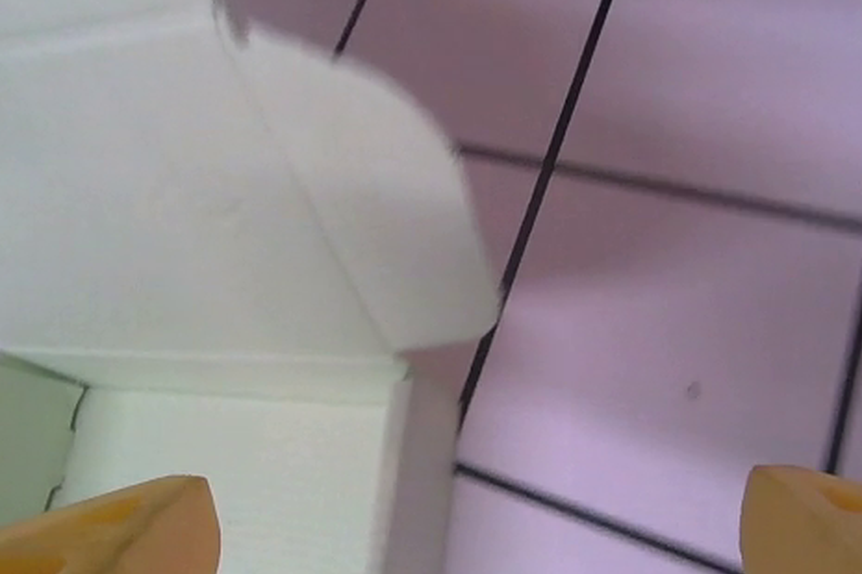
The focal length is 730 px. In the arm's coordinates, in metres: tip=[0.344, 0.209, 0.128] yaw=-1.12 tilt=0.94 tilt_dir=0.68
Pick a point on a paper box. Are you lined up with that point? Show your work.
Paper box: pixel (202, 224)
Going straight down, the gripper lands at: (607, 550)
Error right in the picture ~ -0.073 m
Error up in the picture ~ 0.067 m
Picture right, in the arm's axes = (cos(yaw), sin(yaw)) = (cos(-1.12), sin(-1.12)) = (0.436, -0.900)
Picture up, in the arm's axes = (-sin(yaw), cos(yaw)) = (0.900, 0.436)
Move = error right * picture right + error up * picture up = -0.073 * (0.436, -0.900) + 0.067 * (0.900, 0.436) = (0.028, 0.095) m
New position = tip + move = (0.344, 0.209) + (0.028, 0.095) = (0.372, 0.304) m
Length of the move = sqrt(0.028**2 + 0.095**2) = 0.099 m
Lined up (within 0.02 m)? 0.099 >= 0.02, so no
